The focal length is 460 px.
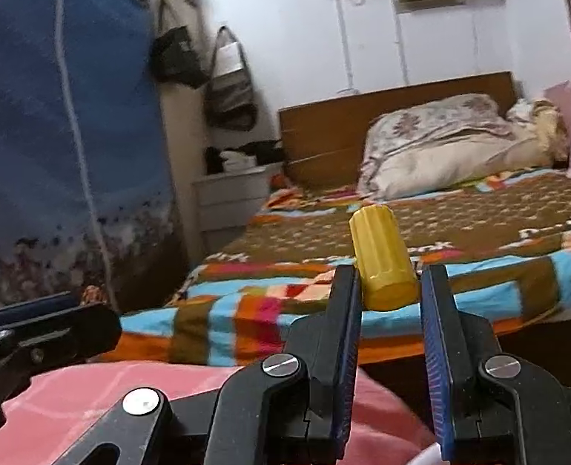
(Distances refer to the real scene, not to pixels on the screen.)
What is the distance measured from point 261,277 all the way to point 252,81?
1.940 meters

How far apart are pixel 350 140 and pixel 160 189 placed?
45.48 inches

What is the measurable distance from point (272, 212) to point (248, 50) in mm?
1165

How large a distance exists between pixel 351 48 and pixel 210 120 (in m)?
0.969

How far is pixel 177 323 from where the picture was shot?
793 mm

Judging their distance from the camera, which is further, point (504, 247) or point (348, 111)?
point (348, 111)

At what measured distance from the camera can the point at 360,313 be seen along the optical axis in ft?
0.347

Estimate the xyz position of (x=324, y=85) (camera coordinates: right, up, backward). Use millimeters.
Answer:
(221, 880, -2640)

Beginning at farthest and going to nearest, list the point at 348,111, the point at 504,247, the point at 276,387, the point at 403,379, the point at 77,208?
the point at 348,111
the point at 77,208
the point at 504,247
the point at 403,379
the point at 276,387

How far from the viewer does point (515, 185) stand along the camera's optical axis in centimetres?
164.4

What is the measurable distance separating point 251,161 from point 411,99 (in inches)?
38.42

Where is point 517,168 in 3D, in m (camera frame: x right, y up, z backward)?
(1.054, 0.276, -1.878)

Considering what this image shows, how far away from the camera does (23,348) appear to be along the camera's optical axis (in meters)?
0.125

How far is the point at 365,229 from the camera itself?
0.427 ft

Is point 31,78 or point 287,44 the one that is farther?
point 287,44

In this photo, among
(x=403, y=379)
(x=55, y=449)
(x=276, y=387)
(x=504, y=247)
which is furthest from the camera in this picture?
(x=504, y=247)

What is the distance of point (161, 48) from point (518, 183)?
1.719m

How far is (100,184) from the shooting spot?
4.928 ft

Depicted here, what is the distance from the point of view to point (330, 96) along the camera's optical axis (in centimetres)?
264.6

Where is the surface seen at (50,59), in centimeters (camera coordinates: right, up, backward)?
(-79.0, 50.4, -126.3)

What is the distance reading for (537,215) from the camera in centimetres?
115.1

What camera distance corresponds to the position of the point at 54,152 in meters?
1.272

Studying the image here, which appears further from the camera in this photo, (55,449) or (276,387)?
(55,449)
